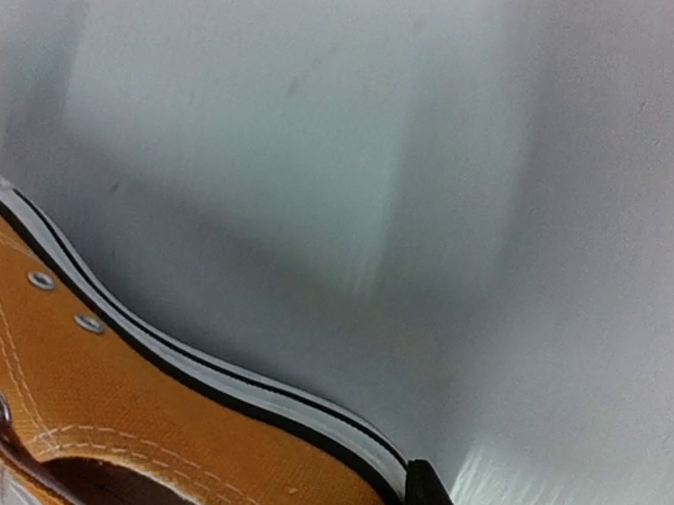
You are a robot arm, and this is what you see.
> Can you estimate how far the spot at 235,184 is from the spot at 297,166, in centimeters? Digits only.
2
> what is distance of the spot at 464,24 to the camera
[centimeters] Digits only.
10
> Distance of the spot at 297,166 from the lens, in centimeters? Digits only.
12
> Can you tell how far the spot at 417,204 is from the camera, in centimeters? Digits only.
11
> Does the spot at 235,184 sit beyond the 28cm mark from the camera? Return a boolean.
False
> Which sits closer to the camera, the spot at 282,232 or the spot at 260,495, in this frame?
spot at 260,495
> depth of the spot at 178,319
[centimeters] Digits only.
14
